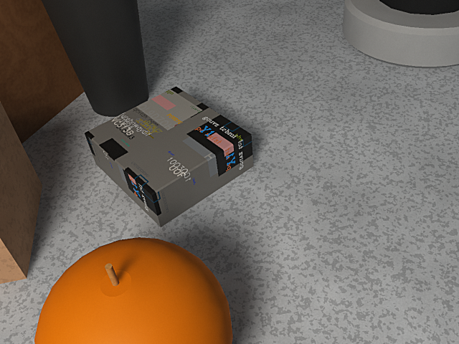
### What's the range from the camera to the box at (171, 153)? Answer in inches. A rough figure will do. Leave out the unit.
11

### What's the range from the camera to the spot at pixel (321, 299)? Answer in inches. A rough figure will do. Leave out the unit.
9

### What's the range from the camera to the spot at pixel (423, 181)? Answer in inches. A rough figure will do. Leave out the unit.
11

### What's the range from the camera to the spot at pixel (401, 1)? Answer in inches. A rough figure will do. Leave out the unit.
15

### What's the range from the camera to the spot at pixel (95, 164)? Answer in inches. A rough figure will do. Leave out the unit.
13

